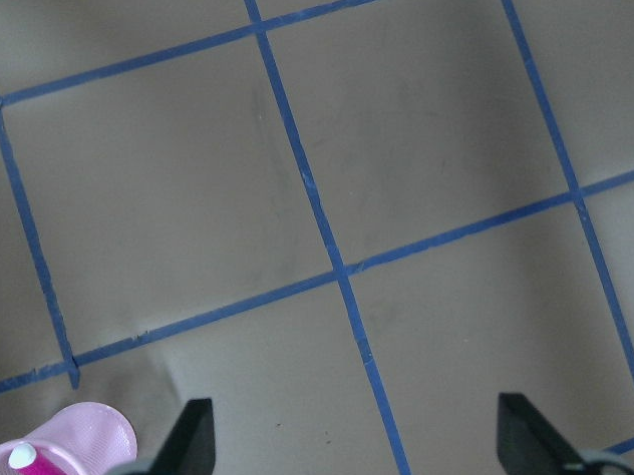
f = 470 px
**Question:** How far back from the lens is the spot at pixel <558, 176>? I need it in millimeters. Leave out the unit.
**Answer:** 439

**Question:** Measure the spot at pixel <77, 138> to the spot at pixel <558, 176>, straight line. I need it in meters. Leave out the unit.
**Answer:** 0.439

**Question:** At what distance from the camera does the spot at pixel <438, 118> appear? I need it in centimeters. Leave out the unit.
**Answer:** 43.3

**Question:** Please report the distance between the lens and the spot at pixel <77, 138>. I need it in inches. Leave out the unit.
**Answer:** 16.1

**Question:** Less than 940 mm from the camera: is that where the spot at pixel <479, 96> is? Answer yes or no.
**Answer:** Yes

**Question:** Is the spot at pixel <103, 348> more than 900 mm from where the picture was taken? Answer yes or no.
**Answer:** No

